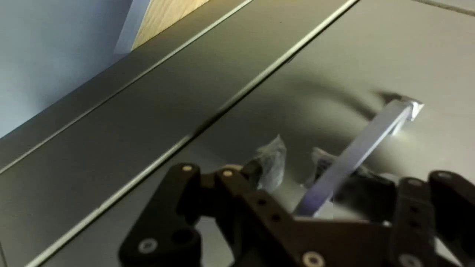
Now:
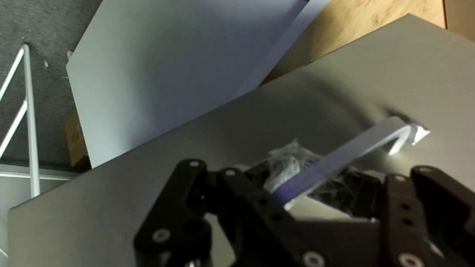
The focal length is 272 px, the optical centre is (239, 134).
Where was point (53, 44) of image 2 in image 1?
out of view
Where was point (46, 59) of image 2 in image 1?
out of view
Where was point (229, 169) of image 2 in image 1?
on the gripper
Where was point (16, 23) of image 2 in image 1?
out of view
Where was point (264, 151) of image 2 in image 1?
moved
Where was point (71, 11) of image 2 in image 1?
out of view
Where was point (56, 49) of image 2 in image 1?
out of view
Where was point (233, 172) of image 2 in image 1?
on the gripper
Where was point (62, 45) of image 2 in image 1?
out of view
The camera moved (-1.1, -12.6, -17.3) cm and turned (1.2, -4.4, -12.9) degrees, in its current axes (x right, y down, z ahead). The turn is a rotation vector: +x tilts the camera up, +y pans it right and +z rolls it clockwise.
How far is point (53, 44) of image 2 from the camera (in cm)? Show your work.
In image 1: out of view, so can't triangulate
Depth ~ 92.5 cm
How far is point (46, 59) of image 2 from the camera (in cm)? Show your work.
In image 1: out of view, so can't triangulate
Depth ~ 94.2 cm
